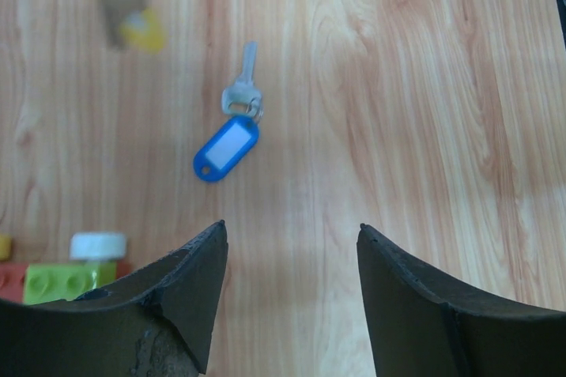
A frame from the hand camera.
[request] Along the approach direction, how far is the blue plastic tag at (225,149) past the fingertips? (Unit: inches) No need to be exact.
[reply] 3 in
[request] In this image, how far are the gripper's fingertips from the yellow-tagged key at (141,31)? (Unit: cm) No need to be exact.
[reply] 18 cm
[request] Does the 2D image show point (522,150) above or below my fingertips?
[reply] Above
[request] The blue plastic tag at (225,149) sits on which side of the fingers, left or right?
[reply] Left
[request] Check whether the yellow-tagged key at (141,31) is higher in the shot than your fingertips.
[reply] Yes
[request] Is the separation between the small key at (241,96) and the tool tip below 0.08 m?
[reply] No
